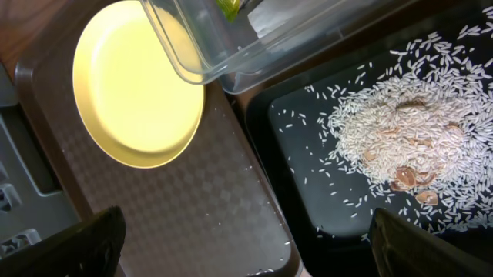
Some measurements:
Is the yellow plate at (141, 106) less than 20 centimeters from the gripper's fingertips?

nope

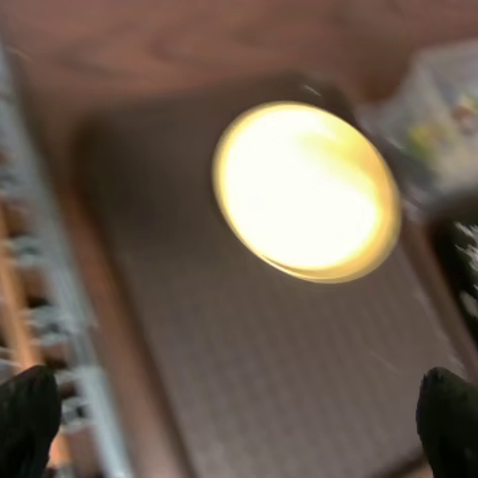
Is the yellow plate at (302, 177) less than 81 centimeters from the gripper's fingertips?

yep

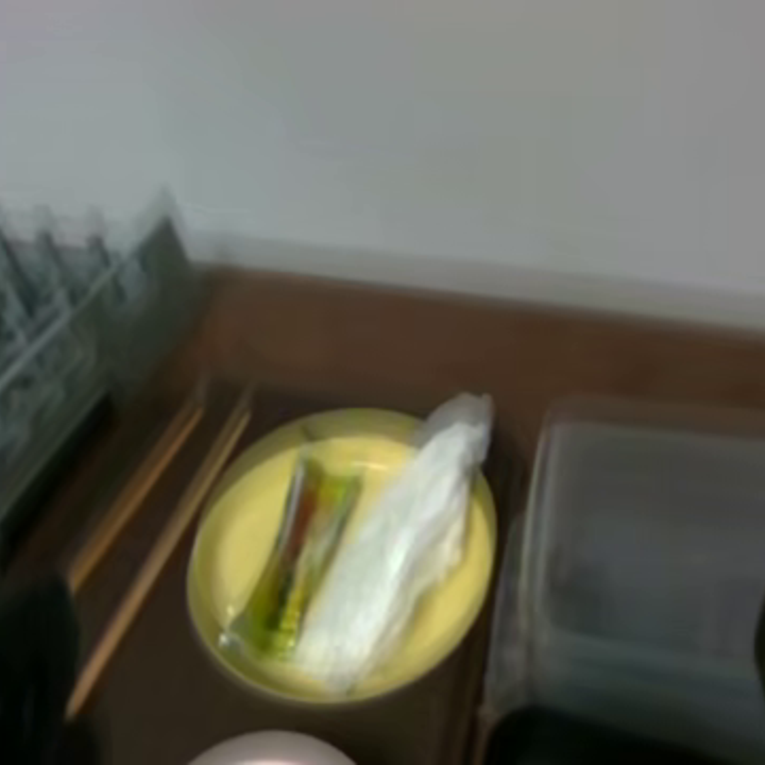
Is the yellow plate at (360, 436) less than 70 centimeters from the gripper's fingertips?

yep

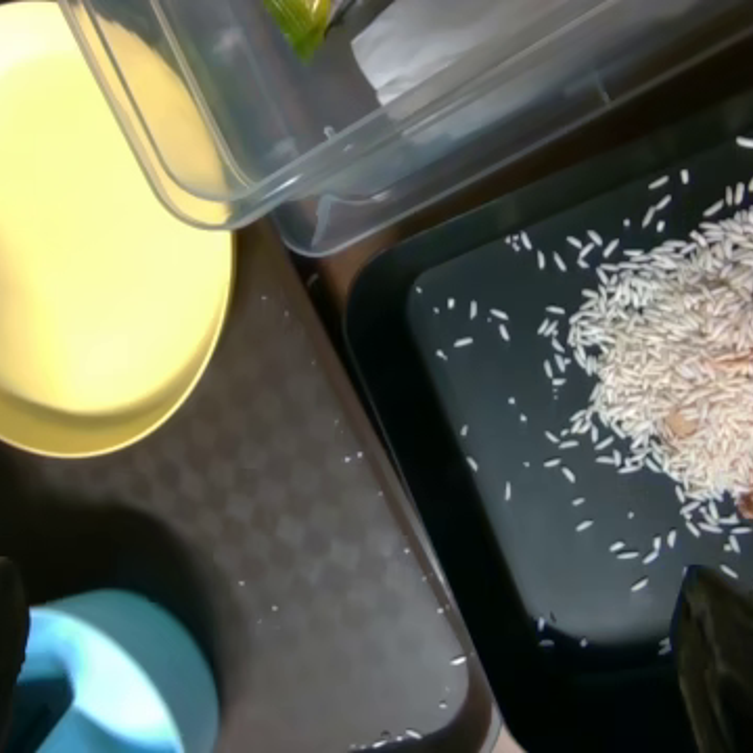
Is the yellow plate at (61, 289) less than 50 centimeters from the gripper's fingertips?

yep

